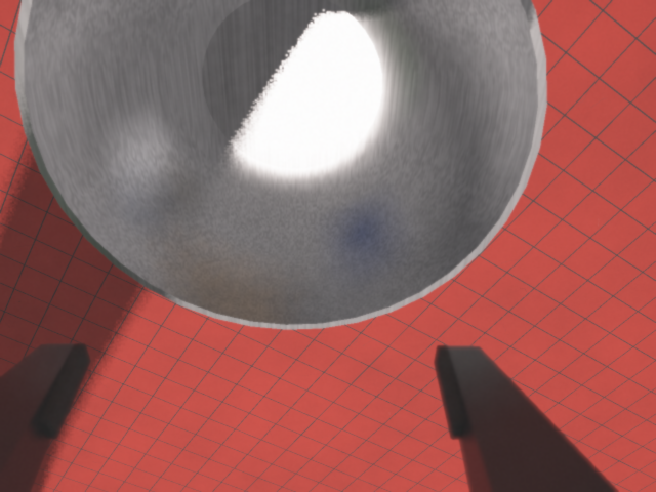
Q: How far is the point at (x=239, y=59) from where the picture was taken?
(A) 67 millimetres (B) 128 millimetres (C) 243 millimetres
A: (C) 243 millimetres
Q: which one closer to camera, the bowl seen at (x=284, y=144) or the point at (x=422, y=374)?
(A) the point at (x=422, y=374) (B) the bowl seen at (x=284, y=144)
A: (B) the bowl seen at (x=284, y=144)
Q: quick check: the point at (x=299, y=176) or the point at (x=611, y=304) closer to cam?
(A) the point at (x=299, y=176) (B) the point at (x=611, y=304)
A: (A) the point at (x=299, y=176)
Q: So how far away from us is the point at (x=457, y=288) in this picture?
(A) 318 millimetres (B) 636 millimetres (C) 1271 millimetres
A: (A) 318 millimetres
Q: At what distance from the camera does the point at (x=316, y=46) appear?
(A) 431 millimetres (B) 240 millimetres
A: (B) 240 millimetres
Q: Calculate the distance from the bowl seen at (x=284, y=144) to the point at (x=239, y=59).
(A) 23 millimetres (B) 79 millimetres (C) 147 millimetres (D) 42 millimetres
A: (D) 42 millimetres
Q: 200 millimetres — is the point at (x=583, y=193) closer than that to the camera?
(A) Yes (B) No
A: (B) No
